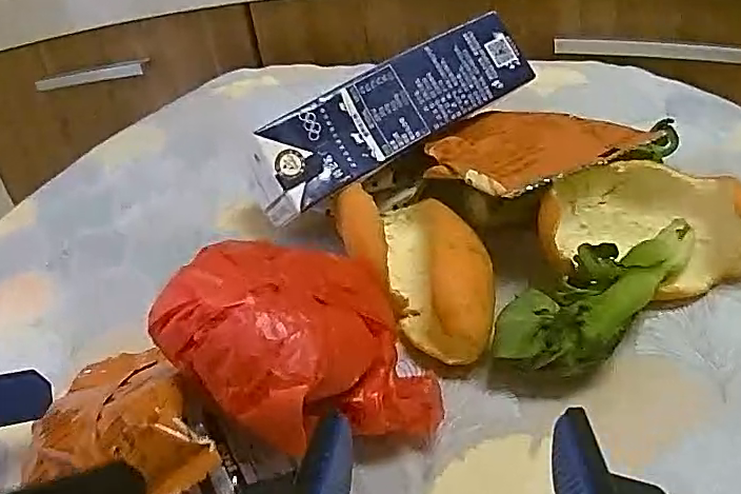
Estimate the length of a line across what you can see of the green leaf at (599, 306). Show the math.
Real size ≈ 3.0 cm
Edge pixels: (571, 268), (623, 337)
Size in the image = sqrt((623 - 571)^2 + (337 - 268)^2) = 86 px
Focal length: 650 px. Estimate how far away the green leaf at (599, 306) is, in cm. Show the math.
Distance = focal length * real size / size in the image = 650 * 3.0 / 86 = 22.7 cm
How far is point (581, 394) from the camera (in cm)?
21.6
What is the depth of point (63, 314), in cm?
27.0
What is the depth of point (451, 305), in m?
0.218
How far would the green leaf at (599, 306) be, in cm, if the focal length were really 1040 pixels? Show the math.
Distance = focal length * real size / size in the image = 1040 * 3.0 / 86 = 36.3 cm
